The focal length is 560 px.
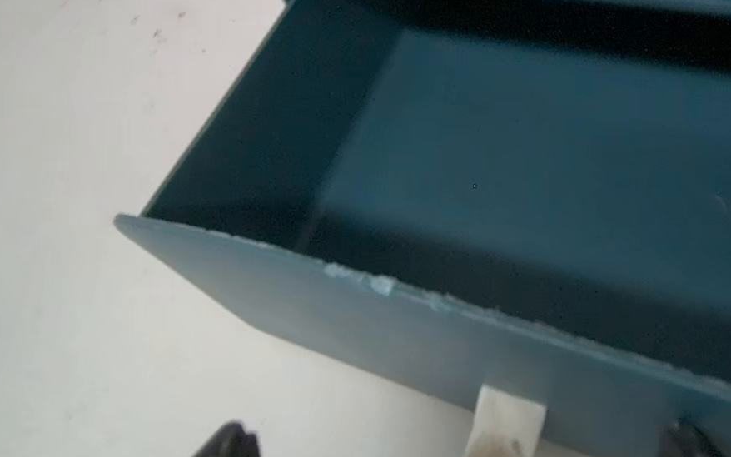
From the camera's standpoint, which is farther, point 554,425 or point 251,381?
point 251,381

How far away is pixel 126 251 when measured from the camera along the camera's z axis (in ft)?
0.73

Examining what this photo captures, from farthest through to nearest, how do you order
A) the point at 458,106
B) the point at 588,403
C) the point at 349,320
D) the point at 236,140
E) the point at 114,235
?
the point at 114,235 → the point at 458,106 → the point at 236,140 → the point at 349,320 → the point at 588,403

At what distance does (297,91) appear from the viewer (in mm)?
179

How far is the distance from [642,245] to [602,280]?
0.01m

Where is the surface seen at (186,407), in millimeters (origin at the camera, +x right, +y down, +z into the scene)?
(-51, 48, 186)

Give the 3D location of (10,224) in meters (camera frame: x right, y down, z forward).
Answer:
(-0.138, -0.004, 0.247)

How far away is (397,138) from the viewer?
19.7 centimetres

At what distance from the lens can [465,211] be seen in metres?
0.18

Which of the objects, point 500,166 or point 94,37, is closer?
point 500,166

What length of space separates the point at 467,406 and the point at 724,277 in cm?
7.7

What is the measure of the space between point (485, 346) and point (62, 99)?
249 millimetres

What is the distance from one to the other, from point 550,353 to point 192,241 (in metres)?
0.08

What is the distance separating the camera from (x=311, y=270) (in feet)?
0.35

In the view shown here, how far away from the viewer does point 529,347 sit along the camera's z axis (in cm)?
9.3

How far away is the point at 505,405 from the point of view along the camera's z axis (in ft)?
0.40

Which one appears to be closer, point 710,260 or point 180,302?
point 710,260

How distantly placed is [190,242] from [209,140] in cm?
4.2

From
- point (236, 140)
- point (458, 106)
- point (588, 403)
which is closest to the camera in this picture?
point (588, 403)

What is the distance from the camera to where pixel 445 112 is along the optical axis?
0.19 metres

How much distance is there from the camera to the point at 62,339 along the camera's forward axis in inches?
8.35

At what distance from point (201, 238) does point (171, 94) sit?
154 millimetres

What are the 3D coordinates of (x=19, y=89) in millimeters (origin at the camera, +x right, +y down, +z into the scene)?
(-165, -65, 291)
